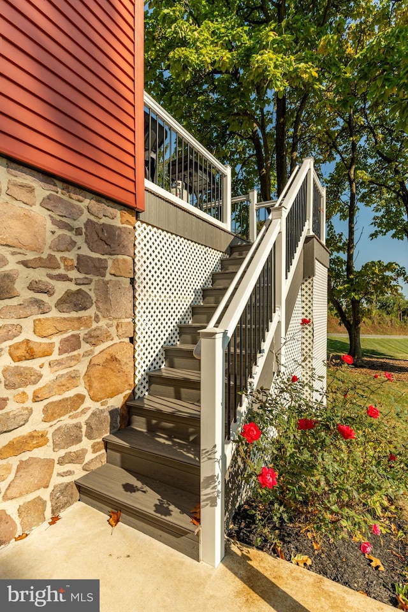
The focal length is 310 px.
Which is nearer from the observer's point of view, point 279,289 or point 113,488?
point 113,488

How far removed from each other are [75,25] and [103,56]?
0.29 metres

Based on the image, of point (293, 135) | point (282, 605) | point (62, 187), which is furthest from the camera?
point (293, 135)

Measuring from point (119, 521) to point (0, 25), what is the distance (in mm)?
3325

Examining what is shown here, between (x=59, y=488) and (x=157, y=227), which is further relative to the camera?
(x=157, y=227)

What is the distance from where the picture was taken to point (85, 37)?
8.20 ft

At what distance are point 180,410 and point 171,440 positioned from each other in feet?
0.80

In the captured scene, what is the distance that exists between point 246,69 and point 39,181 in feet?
16.8

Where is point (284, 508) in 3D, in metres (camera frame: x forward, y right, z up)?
(2.00, 0.52, -1.31)

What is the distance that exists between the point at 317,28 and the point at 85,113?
5.97 metres

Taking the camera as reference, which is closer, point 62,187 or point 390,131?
point 62,187

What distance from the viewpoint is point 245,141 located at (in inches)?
377

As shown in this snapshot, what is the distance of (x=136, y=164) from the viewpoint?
9.76ft

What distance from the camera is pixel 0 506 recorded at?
6.37 feet

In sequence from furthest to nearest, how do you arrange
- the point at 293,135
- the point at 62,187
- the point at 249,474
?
the point at 293,135, the point at 62,187, the point at 249,474

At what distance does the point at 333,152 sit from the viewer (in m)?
9.91

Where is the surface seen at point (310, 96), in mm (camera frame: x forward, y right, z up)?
(7383, 2548, 4997)

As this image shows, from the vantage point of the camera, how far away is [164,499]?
7.04 feet

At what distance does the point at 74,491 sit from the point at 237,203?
19.6 ft

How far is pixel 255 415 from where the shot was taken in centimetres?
219

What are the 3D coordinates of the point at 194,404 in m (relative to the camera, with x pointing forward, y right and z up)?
(2.84, -0.09, -0.90)

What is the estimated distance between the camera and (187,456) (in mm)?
2297

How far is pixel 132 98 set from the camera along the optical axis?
2967mm
